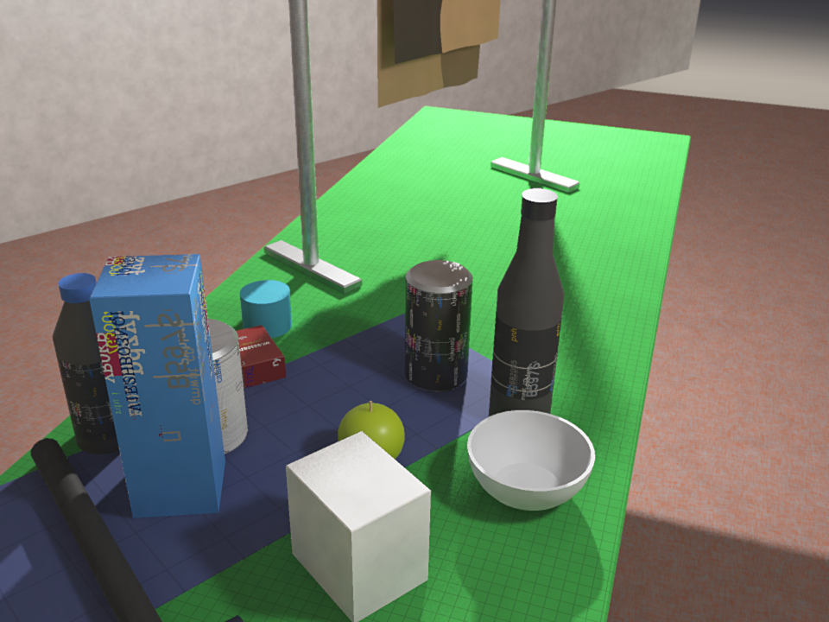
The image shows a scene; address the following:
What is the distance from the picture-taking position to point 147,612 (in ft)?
1.949

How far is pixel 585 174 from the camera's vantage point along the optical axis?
4.661 feet

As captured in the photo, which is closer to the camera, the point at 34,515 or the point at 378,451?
the point at 378,451

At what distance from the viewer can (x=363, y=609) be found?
0.617 meters

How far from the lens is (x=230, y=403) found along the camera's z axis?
2.481 feet

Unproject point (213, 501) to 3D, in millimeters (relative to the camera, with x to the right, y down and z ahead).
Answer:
(-166, 158, 706)

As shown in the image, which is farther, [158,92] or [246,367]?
[158,92]

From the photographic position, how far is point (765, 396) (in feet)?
7.526

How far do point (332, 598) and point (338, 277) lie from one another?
0.497 metres

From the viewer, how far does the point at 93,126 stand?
3.097 m

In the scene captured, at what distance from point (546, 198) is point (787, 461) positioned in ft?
5.326

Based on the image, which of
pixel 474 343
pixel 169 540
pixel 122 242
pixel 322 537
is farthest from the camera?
pixel 122 242

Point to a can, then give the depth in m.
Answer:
(437, 325), 0.825 m

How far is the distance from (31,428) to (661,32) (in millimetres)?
4270

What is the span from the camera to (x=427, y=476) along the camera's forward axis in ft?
2.490

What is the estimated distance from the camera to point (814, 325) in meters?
2.630

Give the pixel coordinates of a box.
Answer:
(359,524)

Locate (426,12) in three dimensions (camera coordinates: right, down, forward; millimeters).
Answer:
(15, -374, 1068)

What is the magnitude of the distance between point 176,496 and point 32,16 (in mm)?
2631
